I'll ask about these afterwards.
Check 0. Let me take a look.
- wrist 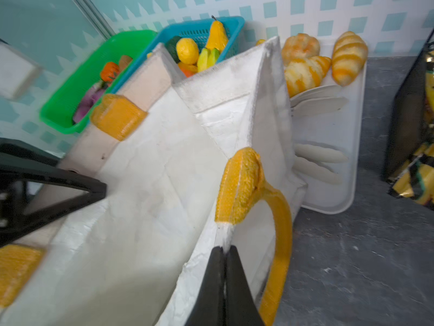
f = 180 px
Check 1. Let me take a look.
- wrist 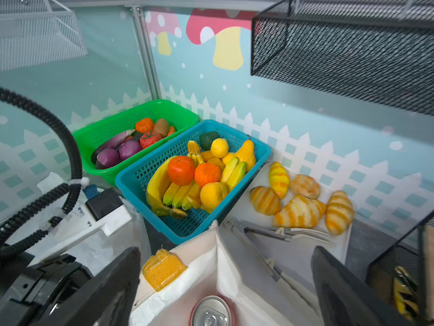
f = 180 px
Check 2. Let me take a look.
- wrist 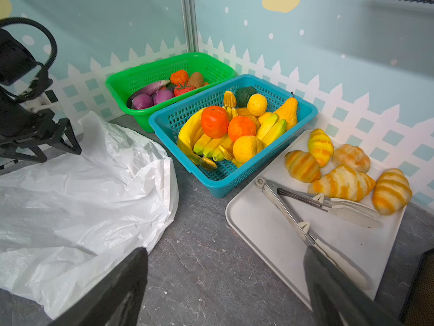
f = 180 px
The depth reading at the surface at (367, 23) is 34 cm.
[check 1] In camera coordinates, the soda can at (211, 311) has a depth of 26 cm.
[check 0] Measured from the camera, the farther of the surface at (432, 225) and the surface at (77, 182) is the surface at (432, 225).
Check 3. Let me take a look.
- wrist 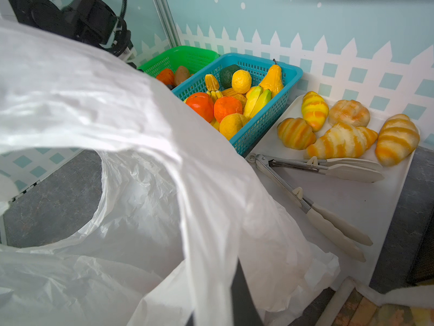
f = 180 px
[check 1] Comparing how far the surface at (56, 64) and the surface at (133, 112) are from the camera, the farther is the surface at (133, 112).
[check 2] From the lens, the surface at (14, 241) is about 34 cm away.
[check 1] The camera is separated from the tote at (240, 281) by 22 cm.
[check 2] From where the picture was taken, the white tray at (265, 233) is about 36 cm away.
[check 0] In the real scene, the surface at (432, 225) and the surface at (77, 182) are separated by 41 cm, point to point.
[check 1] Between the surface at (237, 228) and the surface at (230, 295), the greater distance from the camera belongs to the surface at (237, 228).
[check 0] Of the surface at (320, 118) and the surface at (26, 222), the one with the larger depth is the surface at (320, 118).
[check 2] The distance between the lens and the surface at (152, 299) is 31 cm.
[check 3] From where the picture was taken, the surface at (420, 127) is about 37 cm away.
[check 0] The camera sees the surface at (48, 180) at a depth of 16 cm.
